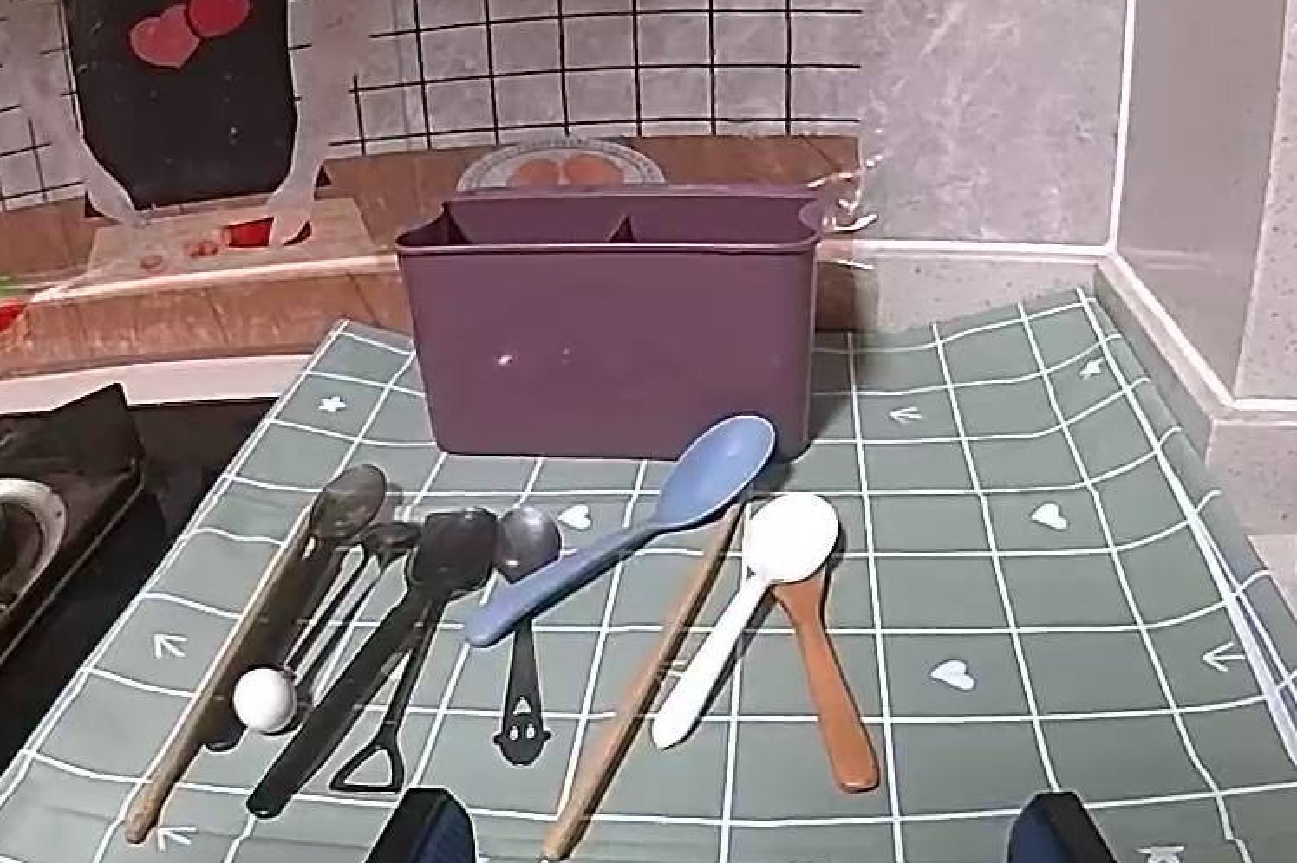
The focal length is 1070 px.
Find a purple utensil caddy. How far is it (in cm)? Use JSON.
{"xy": [612, 321], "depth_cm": 45.1}
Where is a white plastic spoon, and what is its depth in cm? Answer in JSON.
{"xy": [795, 532], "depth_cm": 40.8}
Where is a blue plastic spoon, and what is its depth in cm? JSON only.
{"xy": [727, 454], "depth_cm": 44.3}
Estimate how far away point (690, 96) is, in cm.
54.2
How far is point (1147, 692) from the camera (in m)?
0.346
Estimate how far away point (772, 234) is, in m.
0.491
